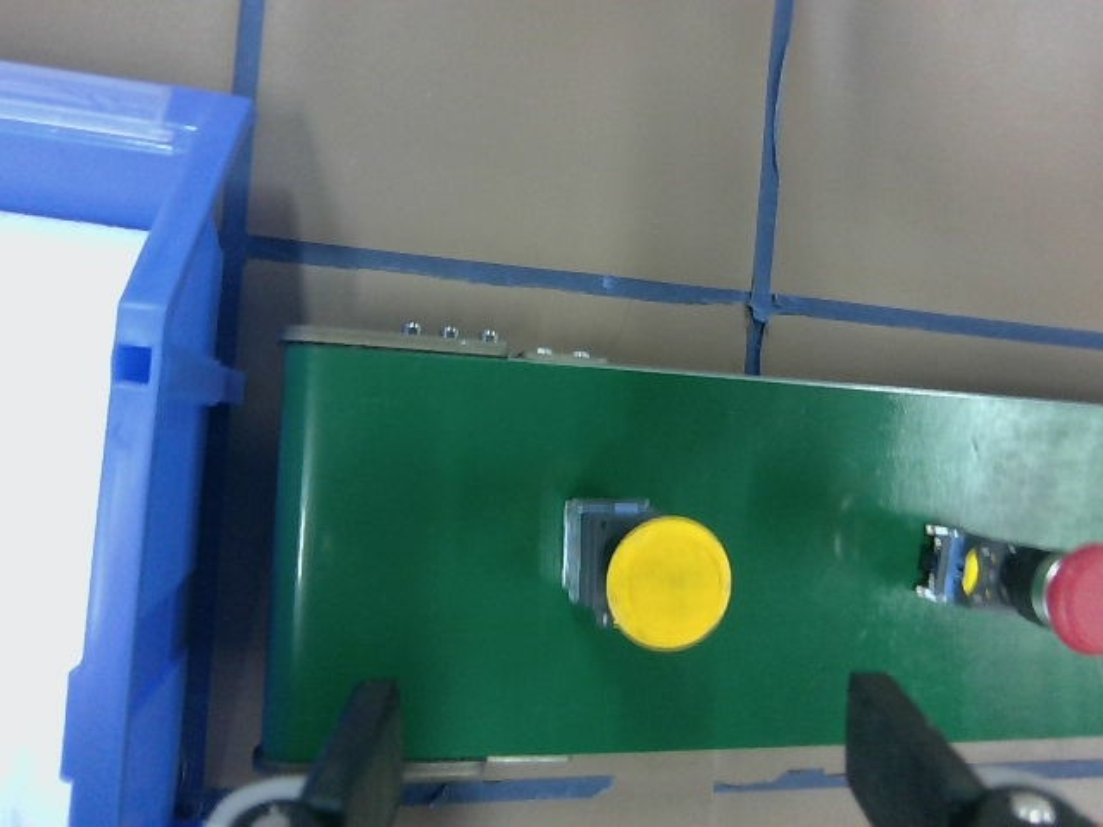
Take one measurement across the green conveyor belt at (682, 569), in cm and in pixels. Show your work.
Real span ≈ 14.4 cm
Endpoints: (682, 374), (682, 748)
Span in pixels = 748 - 374 = 374 px
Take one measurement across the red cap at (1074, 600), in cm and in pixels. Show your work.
Real span ≈ 3.6 cm
Endpoints: (1074, 552), (1074, 650)
Span in pixels = 650 - 552 = 98 px
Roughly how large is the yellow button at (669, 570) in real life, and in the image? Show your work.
Real span ≈ 4.1 cm
Endpoints: (669, 517), (669, 650)
Span in pixels = 650 - 517 = 133 px
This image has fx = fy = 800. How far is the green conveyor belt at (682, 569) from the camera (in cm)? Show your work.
Distance = focal length × real span / span in pixels = 800 × 14.4 / 374 = 30.8 cm
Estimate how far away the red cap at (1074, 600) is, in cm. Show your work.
Distance = focal length × real span / span in pixels = 800 × 3.6 / 98 = 29.4 cm
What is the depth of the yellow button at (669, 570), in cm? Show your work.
Distance = focal length × real span / span in pixels = 800 × 4.1 / 133 = 24.7 cm
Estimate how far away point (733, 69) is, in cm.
39.0
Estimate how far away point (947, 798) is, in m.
0.111
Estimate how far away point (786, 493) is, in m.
0.318
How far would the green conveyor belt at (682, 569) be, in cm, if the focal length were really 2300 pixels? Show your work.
Distance = focal length × real span / span in pixels = 2300 × 14.4 / 374 = 88.6 cm
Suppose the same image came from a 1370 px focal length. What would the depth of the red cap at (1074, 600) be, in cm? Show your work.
Distance = focal length × real span / span in pixels = 1370 × 3.6 / 98 = 50.3 cm
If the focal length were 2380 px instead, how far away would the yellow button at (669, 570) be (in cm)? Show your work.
Distance = focal length × real span / span in pixels = 2380 × 4.1 / 133 = 73.4 cm
